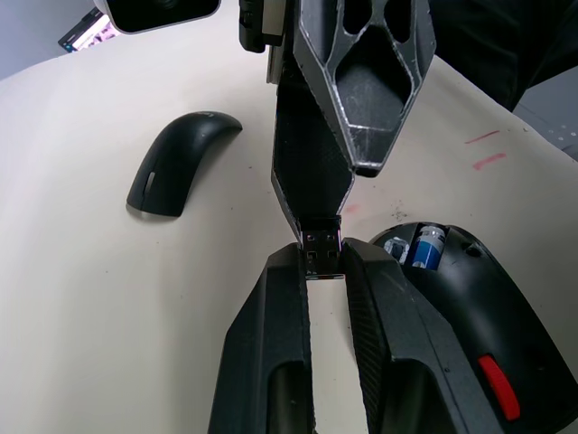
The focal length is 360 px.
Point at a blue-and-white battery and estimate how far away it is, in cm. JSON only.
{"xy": [430, 241], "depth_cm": 16.7}
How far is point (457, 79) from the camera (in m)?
0.276
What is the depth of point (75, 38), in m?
0.840
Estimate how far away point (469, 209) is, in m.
0.203
